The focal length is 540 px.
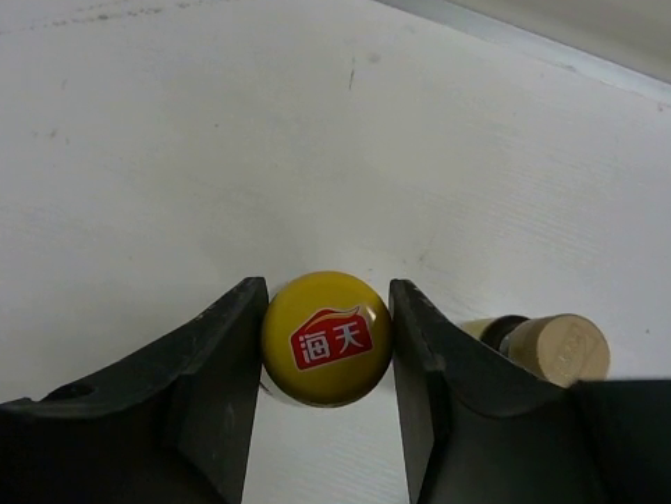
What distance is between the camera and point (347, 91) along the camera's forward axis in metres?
0.370

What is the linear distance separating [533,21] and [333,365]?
0.372 meters

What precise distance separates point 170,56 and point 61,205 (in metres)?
0.122

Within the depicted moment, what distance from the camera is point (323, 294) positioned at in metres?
0.134

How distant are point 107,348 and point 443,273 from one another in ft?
0.685

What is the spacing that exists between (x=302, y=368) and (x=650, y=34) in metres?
0.388

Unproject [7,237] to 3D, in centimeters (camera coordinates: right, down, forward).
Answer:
(-19.9, -0.9, 33.0)

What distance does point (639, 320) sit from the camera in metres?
0.353

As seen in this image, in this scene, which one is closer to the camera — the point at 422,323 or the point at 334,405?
the point at 422,323

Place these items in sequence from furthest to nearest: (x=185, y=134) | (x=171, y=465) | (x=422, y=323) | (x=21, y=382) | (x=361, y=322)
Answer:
(x=185, y=134) → (x=21, y=382) → (x=361, y=322) → (x=422, y=323) → (x=171, y=465)

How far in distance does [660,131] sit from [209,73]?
0.324m

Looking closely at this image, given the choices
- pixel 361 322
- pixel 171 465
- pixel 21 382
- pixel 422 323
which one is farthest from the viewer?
pixel 21 382

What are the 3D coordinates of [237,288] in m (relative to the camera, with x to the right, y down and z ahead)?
(-0.024, 0.009, 0.133)

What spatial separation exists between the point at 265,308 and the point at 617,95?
359mm

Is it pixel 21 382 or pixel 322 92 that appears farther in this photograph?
pixel 322 92

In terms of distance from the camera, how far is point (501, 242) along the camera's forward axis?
35.6 centimetres

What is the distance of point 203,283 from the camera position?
13.15 inches

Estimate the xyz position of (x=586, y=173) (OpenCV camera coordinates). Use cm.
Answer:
(17.5, -5.5, 37.2)

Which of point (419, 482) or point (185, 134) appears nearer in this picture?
point (419, 482)

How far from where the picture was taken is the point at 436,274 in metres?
0.347

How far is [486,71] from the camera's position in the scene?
382 mm

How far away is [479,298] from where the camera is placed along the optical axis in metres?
0.346

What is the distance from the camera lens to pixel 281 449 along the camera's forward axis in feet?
1.043
